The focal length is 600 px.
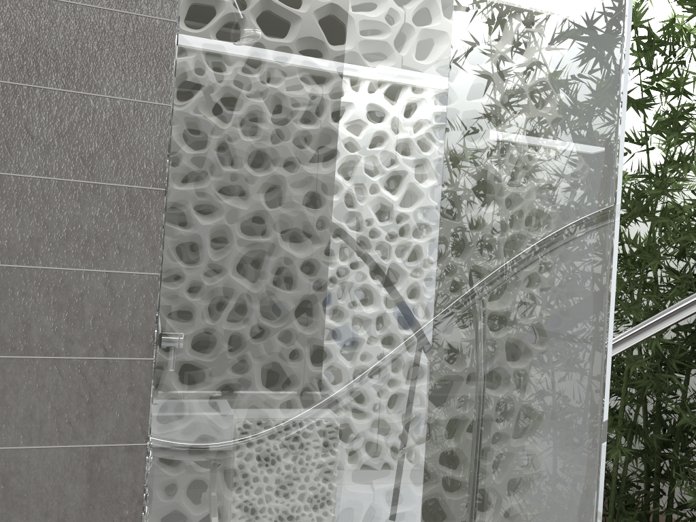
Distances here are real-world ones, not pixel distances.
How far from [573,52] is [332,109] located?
52 cm

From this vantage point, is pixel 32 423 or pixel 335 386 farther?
pixel 335 386

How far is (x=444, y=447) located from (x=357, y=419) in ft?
0.60

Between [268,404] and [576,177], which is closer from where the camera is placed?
[268,404]

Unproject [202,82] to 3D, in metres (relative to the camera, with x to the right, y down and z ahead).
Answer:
(-0.23, -0.29, 0.97)

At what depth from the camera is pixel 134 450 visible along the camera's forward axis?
3.07 ft

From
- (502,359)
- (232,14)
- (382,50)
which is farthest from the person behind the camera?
(502,359)

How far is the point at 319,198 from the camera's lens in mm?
1029

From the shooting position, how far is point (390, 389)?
3.52ft

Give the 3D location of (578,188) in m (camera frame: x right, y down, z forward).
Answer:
(0.46, -0.14, 1.19)

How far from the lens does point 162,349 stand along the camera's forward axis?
3.12ft

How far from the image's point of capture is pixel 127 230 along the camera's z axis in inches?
36.7

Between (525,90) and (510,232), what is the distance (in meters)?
0.27

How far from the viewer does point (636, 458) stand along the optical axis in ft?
12.3

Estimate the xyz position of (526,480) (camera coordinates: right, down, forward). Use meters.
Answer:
(0.34, 0.42, 1.16)

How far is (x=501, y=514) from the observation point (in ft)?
3.76

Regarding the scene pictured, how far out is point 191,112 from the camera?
0.96m

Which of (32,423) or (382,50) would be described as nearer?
(32,423)

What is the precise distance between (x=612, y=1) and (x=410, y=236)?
2.15ft

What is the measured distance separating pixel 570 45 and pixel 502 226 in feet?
1.28

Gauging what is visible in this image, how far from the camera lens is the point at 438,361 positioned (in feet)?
3.62

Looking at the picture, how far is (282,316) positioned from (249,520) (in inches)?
13.4

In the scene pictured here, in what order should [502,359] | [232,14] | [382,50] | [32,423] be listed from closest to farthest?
[32,423] → [232,14] → [382,50] → [502,359]
